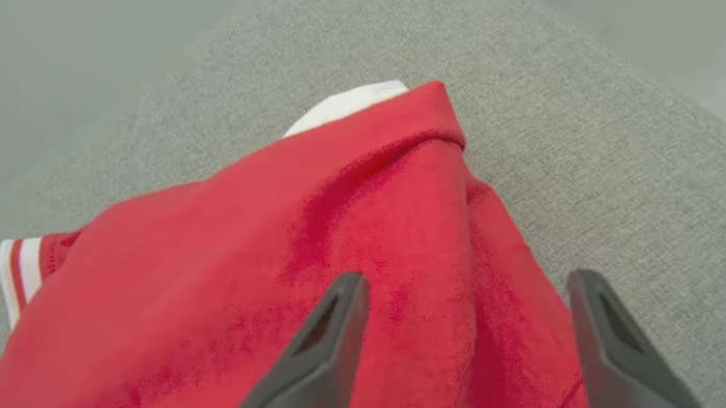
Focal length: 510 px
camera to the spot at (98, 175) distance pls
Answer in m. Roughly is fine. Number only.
0.25
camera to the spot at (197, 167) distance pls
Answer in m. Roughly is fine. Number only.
0.23
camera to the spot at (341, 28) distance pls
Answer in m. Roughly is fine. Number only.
0.24
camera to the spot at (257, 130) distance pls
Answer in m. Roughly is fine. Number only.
0.23
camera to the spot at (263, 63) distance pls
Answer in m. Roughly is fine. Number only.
0.25
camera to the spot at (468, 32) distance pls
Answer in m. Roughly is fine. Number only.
0.21
